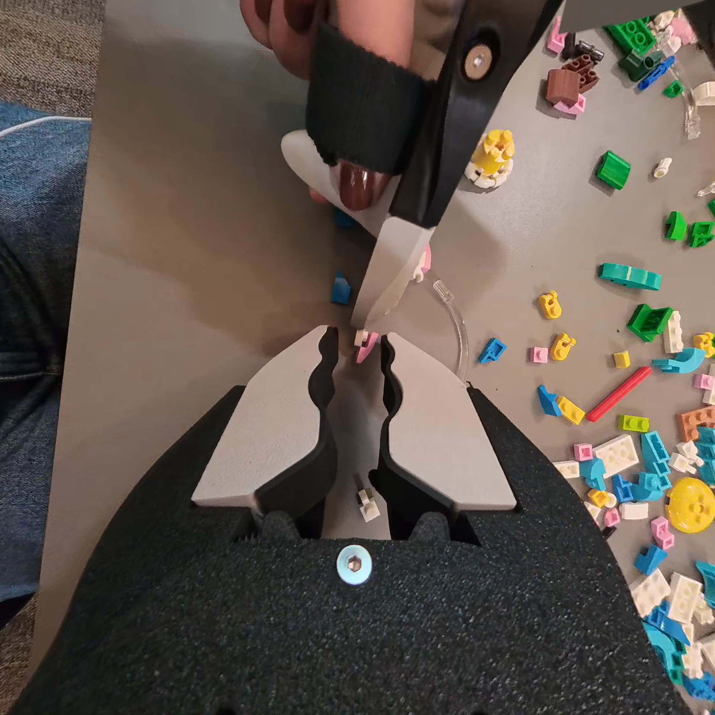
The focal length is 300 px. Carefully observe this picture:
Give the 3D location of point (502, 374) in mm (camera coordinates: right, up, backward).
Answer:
(77, -9, -159)

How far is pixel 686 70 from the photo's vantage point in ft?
0.587

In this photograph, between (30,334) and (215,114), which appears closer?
(215,114)

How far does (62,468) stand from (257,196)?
0.145m

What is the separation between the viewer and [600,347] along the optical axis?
169mm

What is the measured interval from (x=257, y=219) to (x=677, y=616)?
0.311 m

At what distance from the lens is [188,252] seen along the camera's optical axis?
136 mm

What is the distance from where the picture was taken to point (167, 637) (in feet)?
0.136

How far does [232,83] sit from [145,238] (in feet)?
0.270

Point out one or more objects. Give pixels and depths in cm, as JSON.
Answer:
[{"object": "pink plate", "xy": [365, 350], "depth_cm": 14.3}]

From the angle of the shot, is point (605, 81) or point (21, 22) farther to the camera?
point (21, 22)

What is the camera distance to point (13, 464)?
0.219m

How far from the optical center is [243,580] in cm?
4.7

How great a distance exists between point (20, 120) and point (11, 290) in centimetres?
13.3

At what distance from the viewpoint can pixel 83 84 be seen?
752 mm

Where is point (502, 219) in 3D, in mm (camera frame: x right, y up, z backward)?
(78, 74, -160)

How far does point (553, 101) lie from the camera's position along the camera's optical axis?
162 mm

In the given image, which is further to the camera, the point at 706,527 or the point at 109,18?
the point at 706,527
